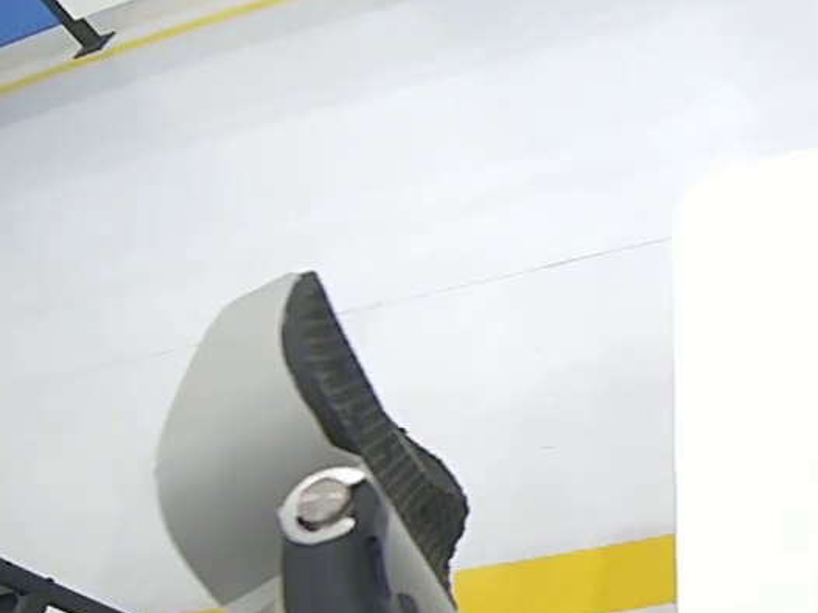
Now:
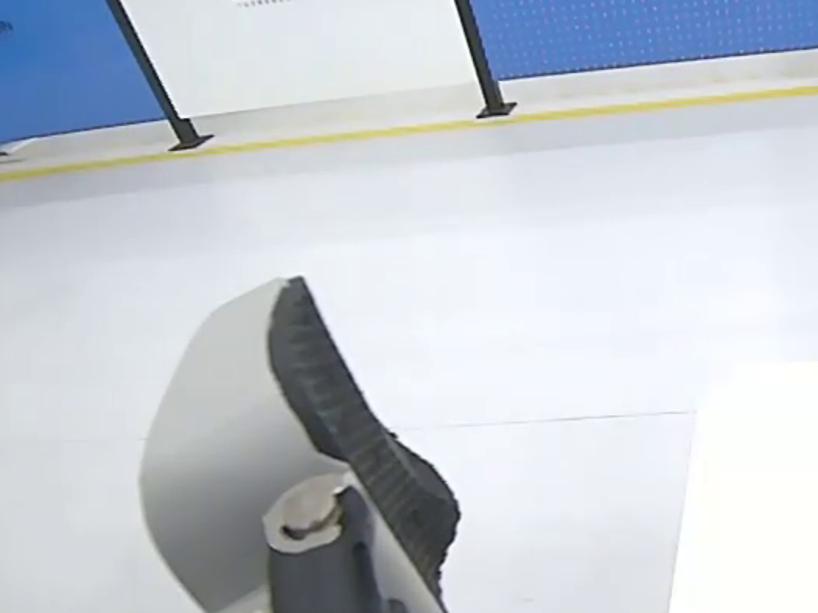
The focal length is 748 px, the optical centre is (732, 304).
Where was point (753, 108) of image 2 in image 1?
out of view
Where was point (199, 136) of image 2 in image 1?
[100, 35]
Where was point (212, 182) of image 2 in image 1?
[126, 84]
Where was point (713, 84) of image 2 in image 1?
out of view
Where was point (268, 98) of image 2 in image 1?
out of view
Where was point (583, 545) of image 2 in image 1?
[593, 385]
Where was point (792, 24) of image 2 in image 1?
out of view
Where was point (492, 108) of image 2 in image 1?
out of view
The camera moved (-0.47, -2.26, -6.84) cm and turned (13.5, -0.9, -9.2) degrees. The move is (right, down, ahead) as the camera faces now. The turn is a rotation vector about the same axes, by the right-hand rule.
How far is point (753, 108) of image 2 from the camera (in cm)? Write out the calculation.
Same point in image 1: out of view, so can't triangulate
Depth ≈ 284.6 cm
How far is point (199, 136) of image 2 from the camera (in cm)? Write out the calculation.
Same point in image 1: (100, 35)
Lens distortion: too large to triangulate
Depth ≈ 316.2 cm
